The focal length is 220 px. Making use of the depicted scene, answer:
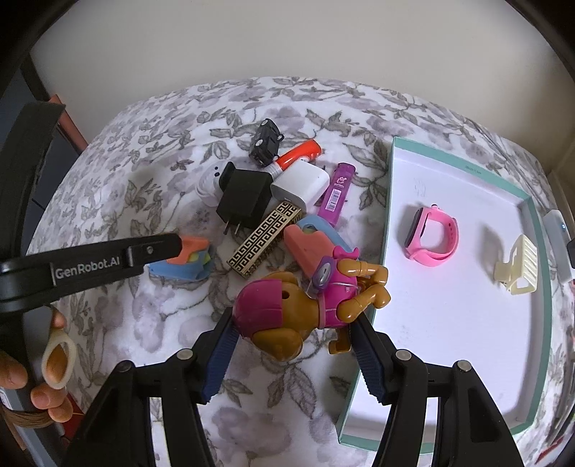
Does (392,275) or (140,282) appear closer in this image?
(392,275)

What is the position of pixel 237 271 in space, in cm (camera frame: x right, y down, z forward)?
(-4.7, 1.5, 18.5)

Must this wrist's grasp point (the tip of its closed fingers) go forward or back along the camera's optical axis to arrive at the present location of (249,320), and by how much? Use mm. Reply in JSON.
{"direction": "back", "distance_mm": 33}

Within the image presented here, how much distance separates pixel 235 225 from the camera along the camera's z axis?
21.3 centimetres

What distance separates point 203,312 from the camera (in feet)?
0.60

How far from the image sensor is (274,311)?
0.09 m

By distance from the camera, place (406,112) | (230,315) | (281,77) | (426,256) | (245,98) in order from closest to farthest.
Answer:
(230,315)
(426,256)
(406,112)
(245,98)
(281,77)

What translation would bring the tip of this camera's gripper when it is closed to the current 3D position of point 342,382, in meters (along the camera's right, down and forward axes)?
(0.038, 0.063, 0.018)

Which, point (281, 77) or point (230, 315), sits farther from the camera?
point (281, 77)

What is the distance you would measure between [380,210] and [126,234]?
0.31 m

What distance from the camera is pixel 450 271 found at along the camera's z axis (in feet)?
0.55

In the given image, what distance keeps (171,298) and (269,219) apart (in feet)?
0.40

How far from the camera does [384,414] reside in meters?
0.13

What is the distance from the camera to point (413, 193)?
0.669 ft

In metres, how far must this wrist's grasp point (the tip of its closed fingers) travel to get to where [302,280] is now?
0.06

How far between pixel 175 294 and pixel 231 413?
0.399 feet

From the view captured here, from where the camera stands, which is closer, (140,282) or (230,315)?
(230,315)

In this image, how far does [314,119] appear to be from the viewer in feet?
0.88

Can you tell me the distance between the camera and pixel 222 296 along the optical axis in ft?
0.61

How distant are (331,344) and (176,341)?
14.5 centimetres

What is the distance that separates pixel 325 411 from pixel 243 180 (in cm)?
21.5

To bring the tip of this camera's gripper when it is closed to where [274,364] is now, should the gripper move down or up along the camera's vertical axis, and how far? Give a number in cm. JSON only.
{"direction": "down", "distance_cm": 5.1}

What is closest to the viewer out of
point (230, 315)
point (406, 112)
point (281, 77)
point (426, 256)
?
point (230, 315)

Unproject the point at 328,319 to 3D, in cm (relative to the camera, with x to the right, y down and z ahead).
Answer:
(1.7, 3.1, 10.0)

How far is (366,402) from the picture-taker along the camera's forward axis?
13.5 cm

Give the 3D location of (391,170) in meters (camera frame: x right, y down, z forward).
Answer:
(0.094, -0.078, 0.183)

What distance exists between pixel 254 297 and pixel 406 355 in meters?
0.07
